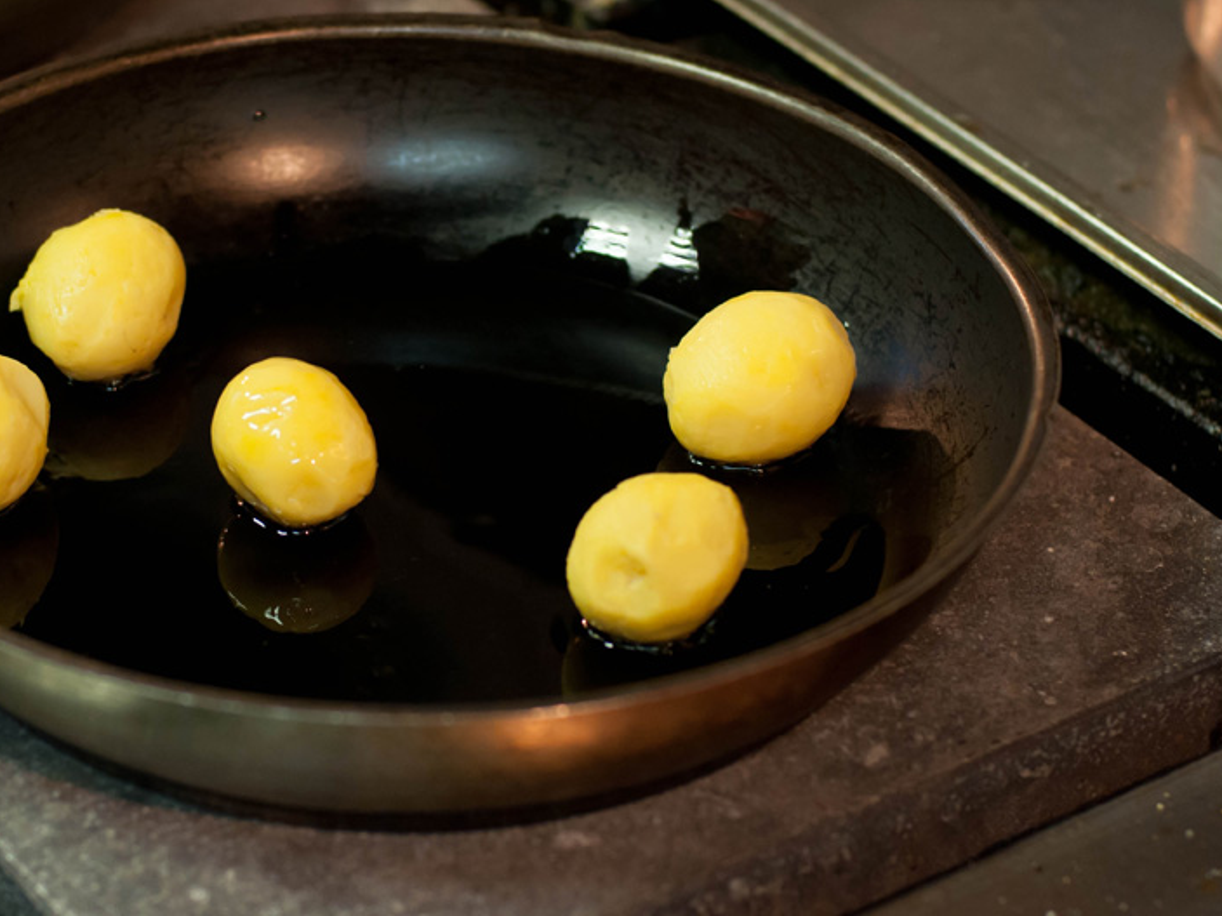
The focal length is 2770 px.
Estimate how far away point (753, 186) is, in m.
0.657
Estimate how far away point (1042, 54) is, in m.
0.783
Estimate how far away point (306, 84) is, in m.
0.680
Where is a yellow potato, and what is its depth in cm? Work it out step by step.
Location: (758, 378)
Endpoints: (671, 426), (845, 331)
Size in pixels = sqrt((845 - 671)**2 + (426 - 331)**2) = 198 px
True size ~ 4.3 cm
Distance = focal length * true size / size in pixels = 2770 * 4.3 / 198 = 60.2 cm
